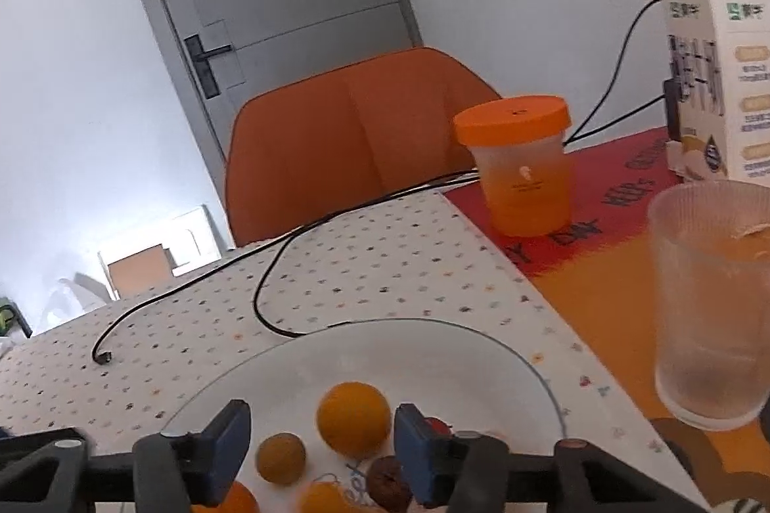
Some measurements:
From the camera, which is not to the right of the other, the brownish round fruit at (x=281, y=458) or the orange-lidded jar? Answer: the brownish round fruit
Coming at the orange-lidded jar from the same side as the brownish round fruit at (x=281, y=458): is that the left or right in the camera image? Answer: left
If an editor dragged the two together until they overlapped, respecting occlusion by depth, which of the orange-lidded jar or the dark red fruit at (x=385, y=483) would stay fully visible? Answer: the dark red fruit
Which fits the blank to make this true, farther from or closer to: 'the orange-lidded jar is ___ the camera than the brownish round fruit at (x=281, y=458)'? Answer: farther from
